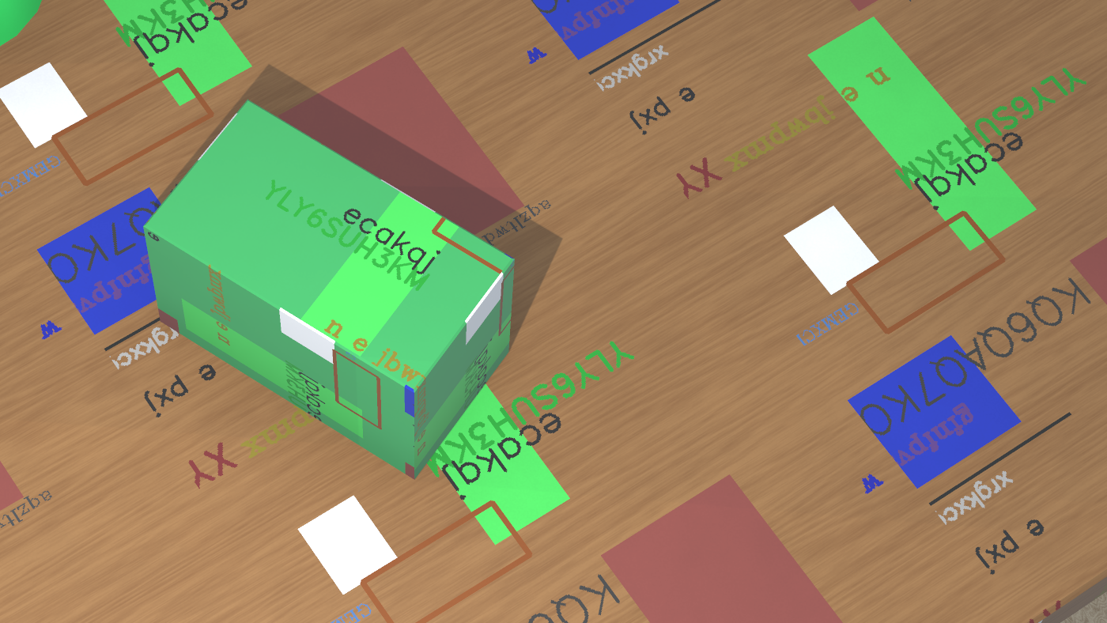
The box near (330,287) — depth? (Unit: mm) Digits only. 1038
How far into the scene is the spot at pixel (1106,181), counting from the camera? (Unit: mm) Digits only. 1163
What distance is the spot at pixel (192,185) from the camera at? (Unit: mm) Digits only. 1054
